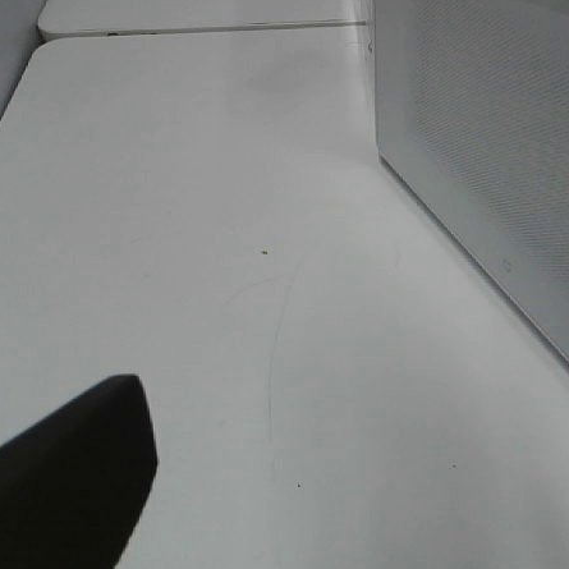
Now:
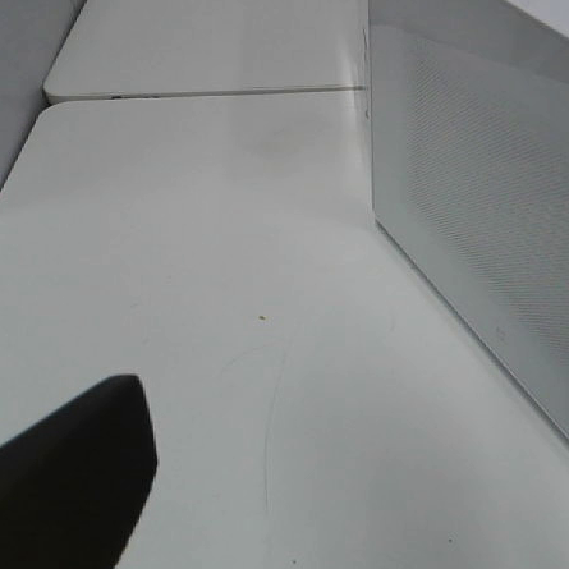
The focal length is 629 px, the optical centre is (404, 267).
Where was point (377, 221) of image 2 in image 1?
[382, 157]
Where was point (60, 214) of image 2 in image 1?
[57, 150]
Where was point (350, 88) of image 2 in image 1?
[353, 24]
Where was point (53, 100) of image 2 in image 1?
[47, 37]
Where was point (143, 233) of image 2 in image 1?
[142, 169]
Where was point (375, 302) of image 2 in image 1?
[378, 236]
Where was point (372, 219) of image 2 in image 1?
[376, 155]
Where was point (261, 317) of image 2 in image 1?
[263, 251]
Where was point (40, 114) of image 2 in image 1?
[34, 51]
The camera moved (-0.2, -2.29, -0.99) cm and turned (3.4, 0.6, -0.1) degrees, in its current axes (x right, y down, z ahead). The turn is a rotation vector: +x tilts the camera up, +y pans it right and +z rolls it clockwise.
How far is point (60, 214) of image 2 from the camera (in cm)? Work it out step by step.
Same point in image 1: (57, 150)
Lens distortion: small
Corrected for the turn = (57, 150) rotated by (-3.4, -0.6, 0.1) degrees = (52, 187)
Shift in y = 187 - 214 = -27 px
Pixels from centre = 187 - 267 = -80 px
Depth = (focal length × move down - pixels from centre × move ahead) / shift = (629 × (-2.29) - (-80) × (-0.99)) / (-27) = (-1440.41 - 79.2) / (-27) = -1519.61 / (-27) = 56.3 cm
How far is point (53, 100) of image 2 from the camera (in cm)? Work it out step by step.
Same point in image 1: (47, 37)
Lens distortion: small
Corrected for the turn = (47, 37) rotated by (-3.4, -0.6, 0.1) degrees = (46, 77)
Shift in y = 77 - 100 = -23 px
Pixels from centre = 77 - 267 = -190 px
Depth = (focal length × move down - pixels from centre × move ahead) / shift = (629 × (-2.29) - (-190) × (-0.99)) / (-23) = (-1440.41 - 188.1) / (-23) = -1628.51 / (-23) = 70.8 cm
